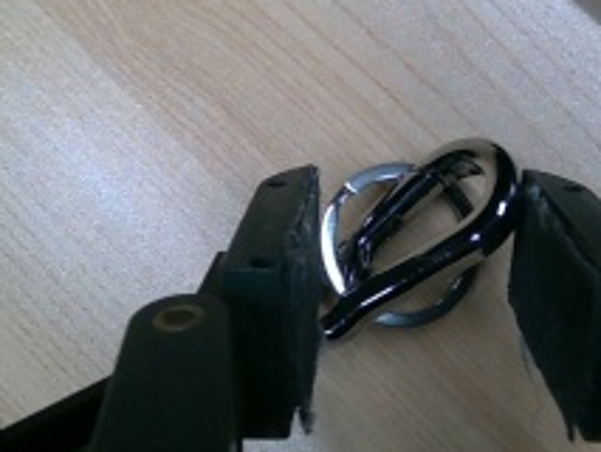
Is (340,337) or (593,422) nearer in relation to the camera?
(593,422)

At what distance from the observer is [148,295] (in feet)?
0.41

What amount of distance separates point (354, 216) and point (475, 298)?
0.03 metres

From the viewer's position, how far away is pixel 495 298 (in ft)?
0.37

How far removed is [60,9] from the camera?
131 mm

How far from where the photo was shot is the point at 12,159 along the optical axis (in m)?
0.13

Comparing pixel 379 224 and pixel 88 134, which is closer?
pixel 379 224

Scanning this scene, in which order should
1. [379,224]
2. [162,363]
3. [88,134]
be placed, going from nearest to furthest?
[162,363] < [379,224] < [88,134]

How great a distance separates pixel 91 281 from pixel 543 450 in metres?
0.09

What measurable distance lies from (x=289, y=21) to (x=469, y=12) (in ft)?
0.12

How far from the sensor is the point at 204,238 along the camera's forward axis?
124 millimetres

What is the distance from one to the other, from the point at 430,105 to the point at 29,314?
0.09 m

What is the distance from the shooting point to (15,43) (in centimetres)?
13.3

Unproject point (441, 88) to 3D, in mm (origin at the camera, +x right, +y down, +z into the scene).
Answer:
(28, -27, 116)

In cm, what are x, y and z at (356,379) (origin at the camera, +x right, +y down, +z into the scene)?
(1.1, 2.9, 11.8)

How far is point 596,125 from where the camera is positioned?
0.11 m

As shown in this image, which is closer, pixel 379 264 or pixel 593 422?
pixel 593 422

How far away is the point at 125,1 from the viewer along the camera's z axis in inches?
5.05

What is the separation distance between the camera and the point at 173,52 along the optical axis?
126 millimetres

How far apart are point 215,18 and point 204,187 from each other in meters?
0.03

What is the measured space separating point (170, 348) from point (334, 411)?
60 mm

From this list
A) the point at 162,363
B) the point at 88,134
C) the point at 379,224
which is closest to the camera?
the point at 162,363

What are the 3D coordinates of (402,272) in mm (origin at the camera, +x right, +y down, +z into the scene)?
(18, 8, 105)
